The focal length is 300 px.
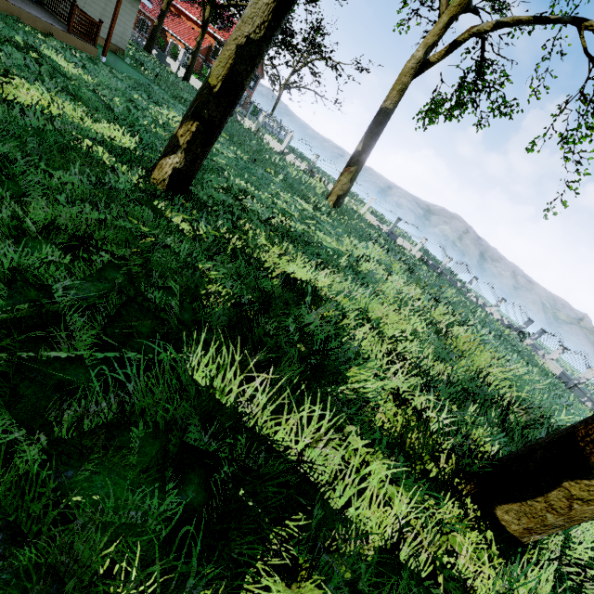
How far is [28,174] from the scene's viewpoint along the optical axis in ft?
13.0

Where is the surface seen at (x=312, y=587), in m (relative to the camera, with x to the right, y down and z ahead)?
(0.12, 2.22, 2.27)

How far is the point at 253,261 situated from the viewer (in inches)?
236

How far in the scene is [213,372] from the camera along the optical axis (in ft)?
10.4

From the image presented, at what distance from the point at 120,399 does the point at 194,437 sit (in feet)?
2.43

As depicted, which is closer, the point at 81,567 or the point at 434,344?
the point at 81,567

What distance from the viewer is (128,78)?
13.7 meters

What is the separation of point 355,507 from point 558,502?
267 centimetres

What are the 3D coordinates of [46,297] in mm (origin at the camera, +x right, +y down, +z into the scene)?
(-2446, 5, 2904)

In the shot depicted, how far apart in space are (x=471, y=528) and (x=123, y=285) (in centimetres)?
545

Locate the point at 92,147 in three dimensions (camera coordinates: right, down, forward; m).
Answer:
(-4.18, -3.06, 6.07)

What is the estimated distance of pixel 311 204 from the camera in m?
16.6

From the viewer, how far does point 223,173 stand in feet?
35.5

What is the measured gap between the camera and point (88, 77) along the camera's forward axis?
31.9ft

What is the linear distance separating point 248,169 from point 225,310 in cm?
1196

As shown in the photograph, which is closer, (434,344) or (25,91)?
(25,91)

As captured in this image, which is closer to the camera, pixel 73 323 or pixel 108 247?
pixel 73 323

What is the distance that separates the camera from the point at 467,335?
11031 mm

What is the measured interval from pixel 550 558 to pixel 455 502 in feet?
5.93

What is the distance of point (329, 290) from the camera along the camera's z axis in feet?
22.9

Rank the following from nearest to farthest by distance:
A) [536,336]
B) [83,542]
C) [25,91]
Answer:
[83,542] → [25,91] → [536,336]

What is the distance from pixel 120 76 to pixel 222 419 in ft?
53.2

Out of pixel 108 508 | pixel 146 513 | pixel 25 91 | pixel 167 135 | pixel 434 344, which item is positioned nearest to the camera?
pixel 108 508
